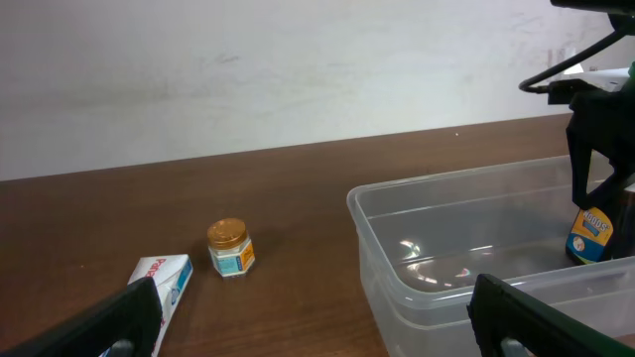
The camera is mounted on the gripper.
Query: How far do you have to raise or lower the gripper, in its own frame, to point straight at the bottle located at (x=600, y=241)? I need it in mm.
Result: down: 106 millimeters
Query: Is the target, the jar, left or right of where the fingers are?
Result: left
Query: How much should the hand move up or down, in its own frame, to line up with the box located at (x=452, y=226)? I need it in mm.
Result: down: 113 millimeters
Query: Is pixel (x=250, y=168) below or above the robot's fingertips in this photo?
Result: above
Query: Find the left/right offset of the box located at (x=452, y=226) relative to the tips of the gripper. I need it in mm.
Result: right: 135 millimeters
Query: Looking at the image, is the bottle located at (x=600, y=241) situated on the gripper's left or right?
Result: right
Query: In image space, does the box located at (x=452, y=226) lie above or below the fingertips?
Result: above
